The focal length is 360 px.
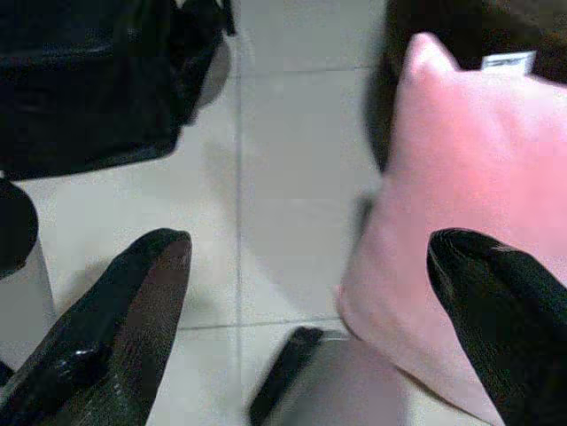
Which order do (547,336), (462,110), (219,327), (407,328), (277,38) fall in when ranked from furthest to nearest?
(277,38) → (219,327) → (407,328) → (462,110) → (547,336)

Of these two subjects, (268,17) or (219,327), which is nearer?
(219,327)

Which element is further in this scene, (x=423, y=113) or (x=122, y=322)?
(x=423, y=113)

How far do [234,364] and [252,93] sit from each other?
55.7cm

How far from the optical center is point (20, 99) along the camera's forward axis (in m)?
0.53

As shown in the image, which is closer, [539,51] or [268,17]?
[539,51]

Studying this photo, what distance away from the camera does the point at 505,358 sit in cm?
7.2

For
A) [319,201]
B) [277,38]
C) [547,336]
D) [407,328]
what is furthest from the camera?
[277,38]

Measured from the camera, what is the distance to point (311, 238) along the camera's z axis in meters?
0.58

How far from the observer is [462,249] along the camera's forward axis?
85 millimetres

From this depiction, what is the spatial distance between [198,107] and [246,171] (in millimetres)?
221

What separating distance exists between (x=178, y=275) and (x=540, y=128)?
265 mm

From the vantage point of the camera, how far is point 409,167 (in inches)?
12.12

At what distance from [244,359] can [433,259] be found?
446mm

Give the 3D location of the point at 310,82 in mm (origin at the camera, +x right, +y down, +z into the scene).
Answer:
(66, -283, 805)

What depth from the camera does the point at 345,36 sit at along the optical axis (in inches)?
35.10

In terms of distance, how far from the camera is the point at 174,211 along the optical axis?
2.068ft

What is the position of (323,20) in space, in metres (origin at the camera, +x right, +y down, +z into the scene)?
(0.112, -0.488, 0.933)

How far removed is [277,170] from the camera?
0.66 meters

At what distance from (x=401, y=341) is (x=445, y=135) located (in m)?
0.23

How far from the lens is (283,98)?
2.566 ft

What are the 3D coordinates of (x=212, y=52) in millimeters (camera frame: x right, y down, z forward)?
(-139, -316, 729)

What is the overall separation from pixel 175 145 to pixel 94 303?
69.2 cm
